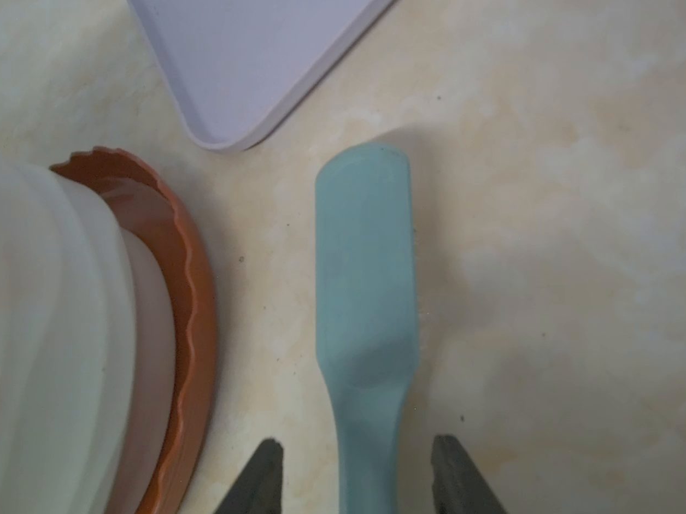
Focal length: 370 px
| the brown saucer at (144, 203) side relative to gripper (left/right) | left |
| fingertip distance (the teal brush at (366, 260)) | 4.3 centimeters |
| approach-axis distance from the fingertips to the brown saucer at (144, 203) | 10.9 centimeters |
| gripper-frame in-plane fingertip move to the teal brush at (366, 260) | right: 0.2 centimeters, up: 3.4 centimeters |
